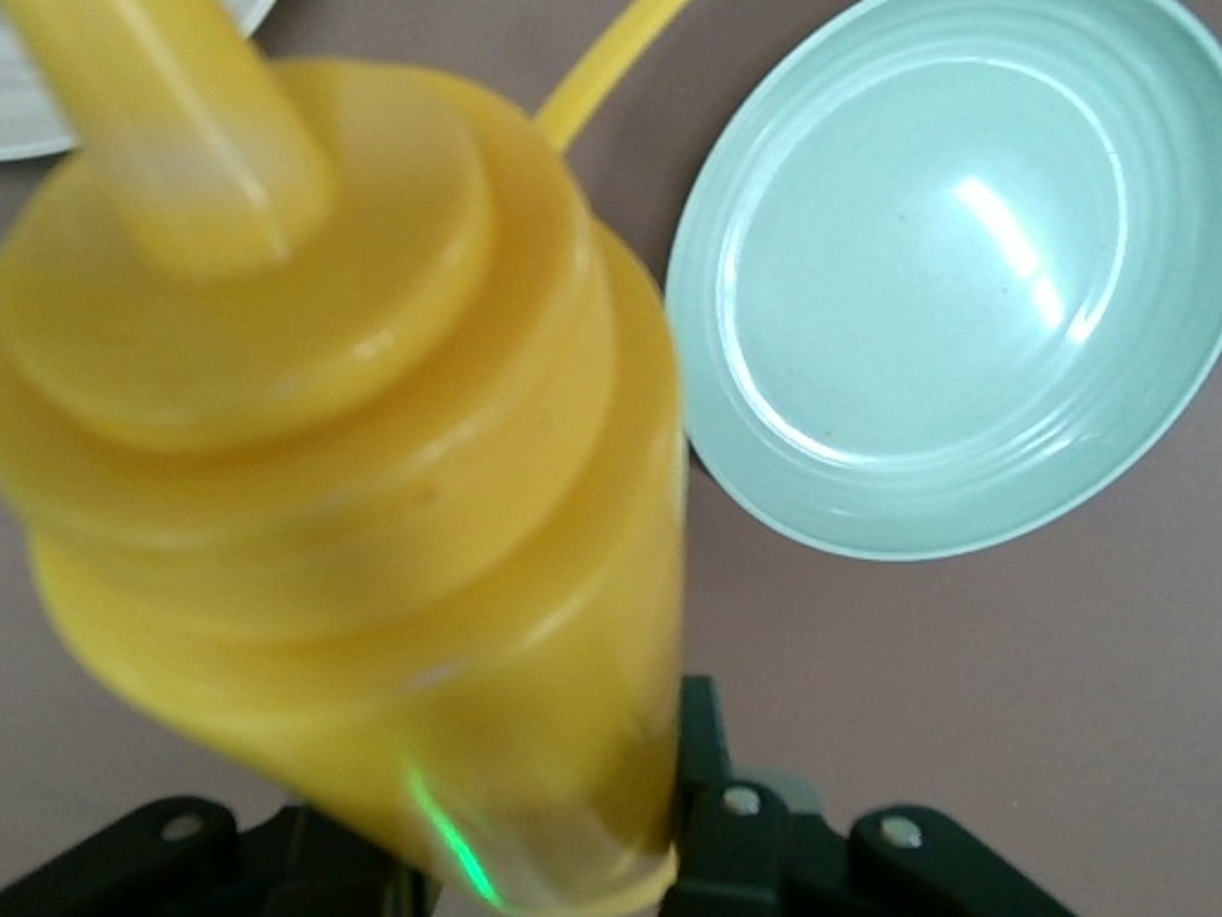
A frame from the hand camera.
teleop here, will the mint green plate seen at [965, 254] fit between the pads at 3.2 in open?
no
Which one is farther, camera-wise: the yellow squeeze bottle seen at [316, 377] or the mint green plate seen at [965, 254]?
the mint green plate
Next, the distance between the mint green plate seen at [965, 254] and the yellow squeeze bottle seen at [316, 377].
11.3 in
